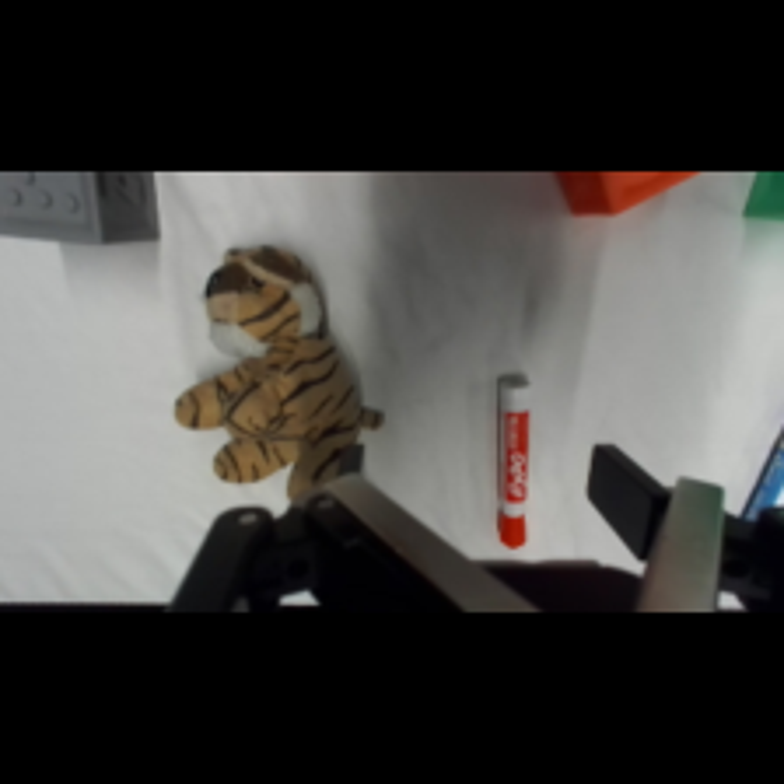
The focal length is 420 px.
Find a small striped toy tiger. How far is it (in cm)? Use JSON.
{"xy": [271, 390], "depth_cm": 20.4}
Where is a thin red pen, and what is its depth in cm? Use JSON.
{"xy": [512, 460], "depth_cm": 27.2}
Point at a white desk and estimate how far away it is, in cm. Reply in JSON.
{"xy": [89, 439], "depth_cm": 28.8}
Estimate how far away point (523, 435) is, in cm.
26.7
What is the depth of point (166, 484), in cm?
30.0
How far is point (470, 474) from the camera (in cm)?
29.4
